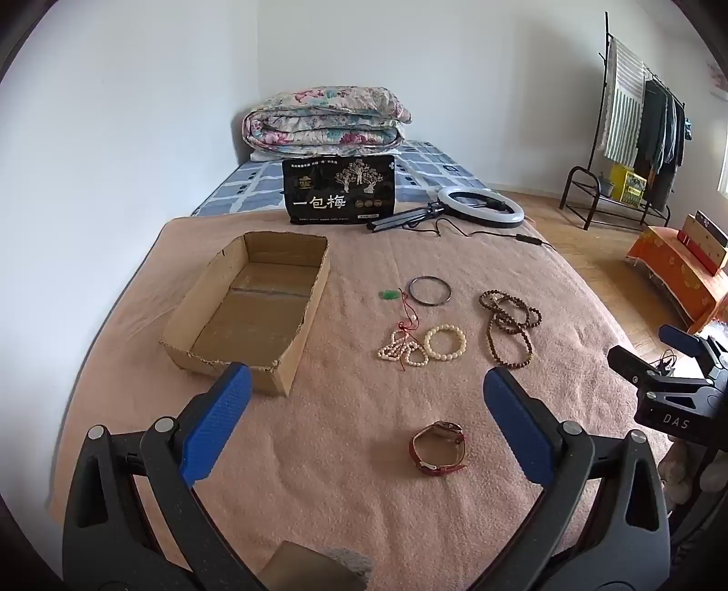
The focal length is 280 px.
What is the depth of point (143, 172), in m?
0.464
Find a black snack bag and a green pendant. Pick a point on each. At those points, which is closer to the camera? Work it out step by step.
Black snack bag: pixel (339, 191), depth: about 56.7 cm
Green pendant: pixel (390, 296), depth: about 43.2 cm
Depths: 43.2 < 56.7
Closer to the camera: green pendant
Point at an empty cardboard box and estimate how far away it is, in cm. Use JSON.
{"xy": [248, 309], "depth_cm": 39.4}
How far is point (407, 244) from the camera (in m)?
0.553
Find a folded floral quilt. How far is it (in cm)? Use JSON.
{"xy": [326, 121], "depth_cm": 105.8}
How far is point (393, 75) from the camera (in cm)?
130.8
